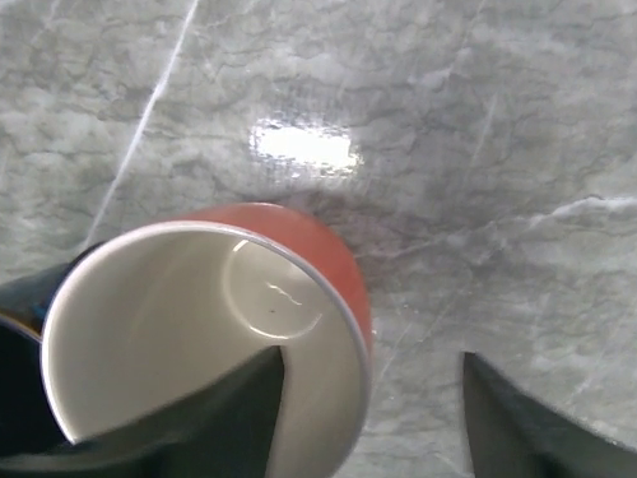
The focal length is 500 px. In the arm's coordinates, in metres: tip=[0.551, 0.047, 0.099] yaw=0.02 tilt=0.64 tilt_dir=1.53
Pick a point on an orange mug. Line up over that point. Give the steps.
Orange mug: at (120, 343)
Where the gripper would land: (372, 360)
Offset right in the picture ~ -0.072 m
Offset up in the picture ~ 0.006 m
Picture right, in the arm's axes = (cos(yaw), sin(yaw)) = (cos(0.02), sin(0.02)) = (1.000, 0.020)
Picture up, in the arm's axes = (-sin(yaw), cos(yaw)) = (-0.020, 1.000)
Move = offset right * picture right + offset up * picture up = -0.072 * (1.000, 0.020) + 0.006 * (-0.020, 1.000) = (-0.072, 0.005) m
Target = tip + move = (0.551, 0.047) + (-0.072, 0.005) = (0.479, 0.052) m
Distance to move = sqrt((-0.072)**2 + 0.005**2) = 0.072 m
Lined up before the move (within 0.02 m)? 0.072 >= 0.02, so no
